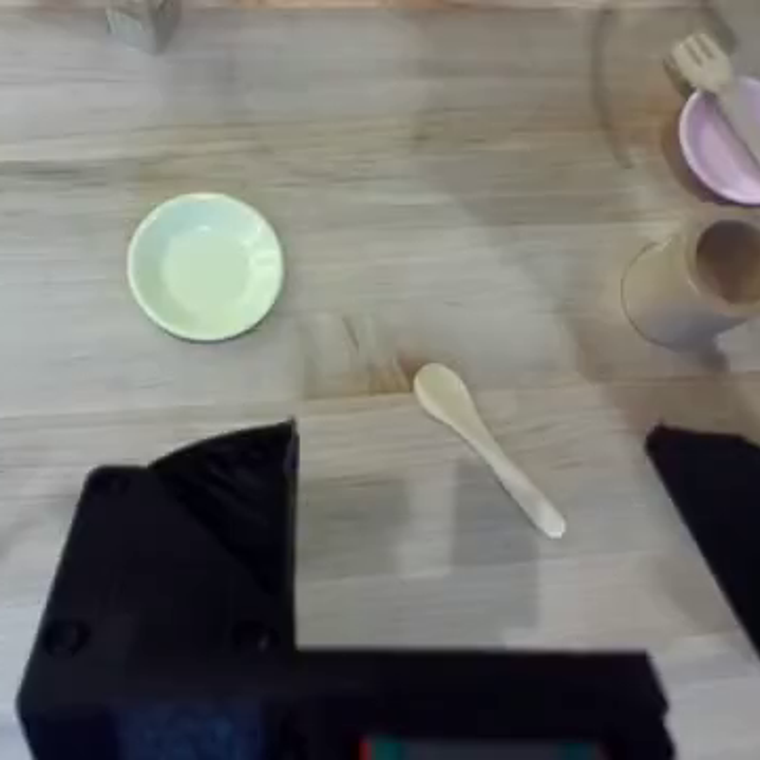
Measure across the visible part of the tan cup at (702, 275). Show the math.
Real span ~ 5.4 cm
Opposite edges: (677, 231), (731, 326)
Span in pixels = sqrt((731 - 677)**2 + (326 - 231)**2) = 109 px
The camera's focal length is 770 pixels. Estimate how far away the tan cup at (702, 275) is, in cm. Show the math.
Depth = focal length * real span / span in pixels = 770 * 5.4 / 109 = 38.1 cm
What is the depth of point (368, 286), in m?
0.42
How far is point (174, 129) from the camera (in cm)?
42.1
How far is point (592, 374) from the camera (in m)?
0.42
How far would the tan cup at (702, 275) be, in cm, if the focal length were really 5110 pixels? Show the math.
Depth = focal length * real span / span in pixels = 5110 * 5.4 / 109 = 253.2 cm
